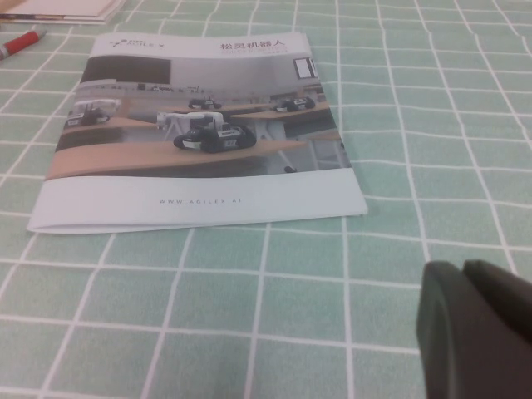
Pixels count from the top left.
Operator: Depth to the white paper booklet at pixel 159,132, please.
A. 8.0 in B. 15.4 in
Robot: B. 15.4 in
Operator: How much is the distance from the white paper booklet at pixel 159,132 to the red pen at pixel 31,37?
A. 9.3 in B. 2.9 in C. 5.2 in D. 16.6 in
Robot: A. 9.3 in
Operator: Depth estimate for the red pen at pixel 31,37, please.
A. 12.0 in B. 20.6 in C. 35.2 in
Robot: B. 20.6 in
